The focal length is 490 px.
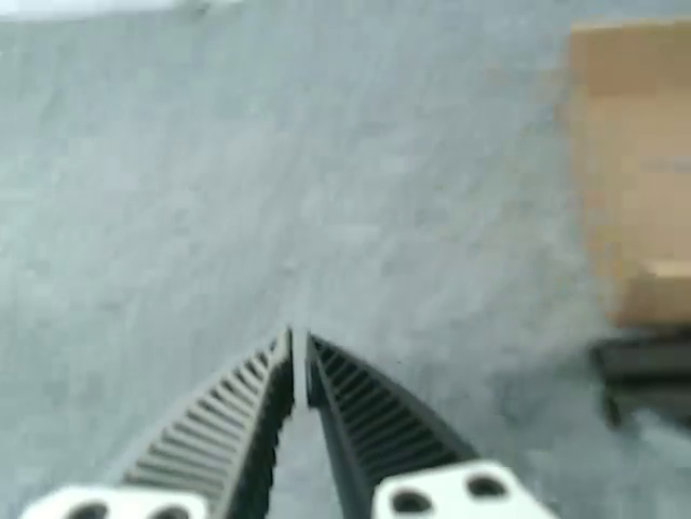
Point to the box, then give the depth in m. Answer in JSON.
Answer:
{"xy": [635, 161], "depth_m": 0.228}

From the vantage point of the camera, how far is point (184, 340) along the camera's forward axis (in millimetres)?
224

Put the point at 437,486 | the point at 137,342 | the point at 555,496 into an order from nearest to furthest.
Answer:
the point at 437,486 < the point at 555,496 < the point at 137,342

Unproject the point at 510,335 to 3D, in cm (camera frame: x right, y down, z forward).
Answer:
(6.7, 2.9, 19.8)

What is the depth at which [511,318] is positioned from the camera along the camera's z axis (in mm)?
201

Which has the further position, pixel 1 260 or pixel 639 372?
pixel 1 260

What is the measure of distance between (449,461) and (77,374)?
20.2 cm

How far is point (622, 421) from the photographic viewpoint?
0.570 ft

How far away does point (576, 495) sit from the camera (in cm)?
16.5

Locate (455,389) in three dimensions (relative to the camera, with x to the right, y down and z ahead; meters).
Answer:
(0.043, 0.048, 0.189)

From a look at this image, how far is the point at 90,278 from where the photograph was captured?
250mm

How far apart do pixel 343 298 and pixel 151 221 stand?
11.9 cm

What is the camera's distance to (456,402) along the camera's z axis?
18.6cm

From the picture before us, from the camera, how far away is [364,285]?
0.724 feet

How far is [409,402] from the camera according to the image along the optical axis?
0.10 metres

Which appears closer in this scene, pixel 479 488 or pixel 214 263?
pixel 479 488

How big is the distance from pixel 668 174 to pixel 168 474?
0.784 ft

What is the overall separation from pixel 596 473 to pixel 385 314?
0.313ft
